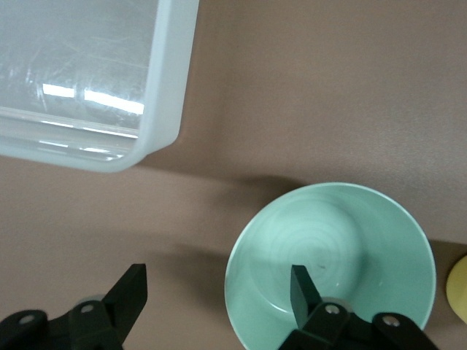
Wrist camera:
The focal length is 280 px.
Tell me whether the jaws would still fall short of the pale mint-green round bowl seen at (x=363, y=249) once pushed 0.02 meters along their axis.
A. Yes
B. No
A.
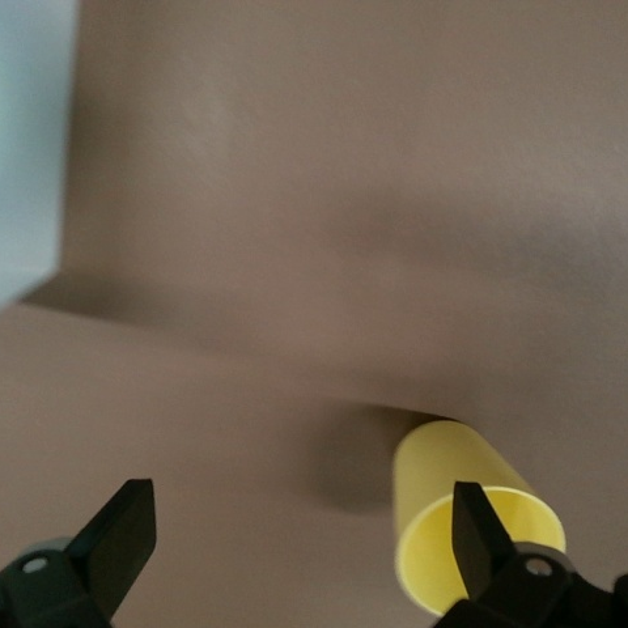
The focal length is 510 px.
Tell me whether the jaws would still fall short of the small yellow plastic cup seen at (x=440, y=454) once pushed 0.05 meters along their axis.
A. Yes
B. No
A.
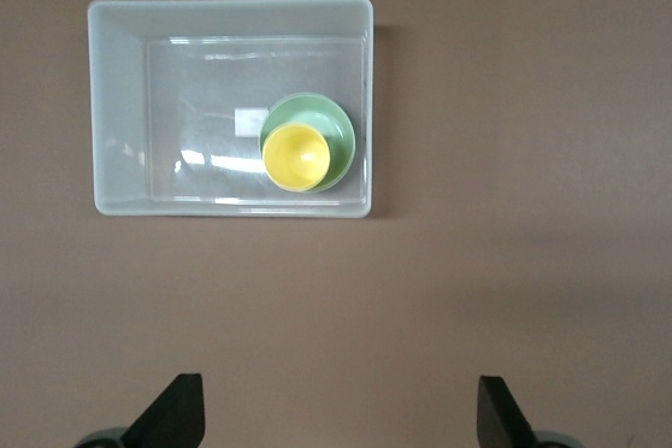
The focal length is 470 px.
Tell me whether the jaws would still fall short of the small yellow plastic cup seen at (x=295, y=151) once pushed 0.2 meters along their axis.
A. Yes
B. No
A.
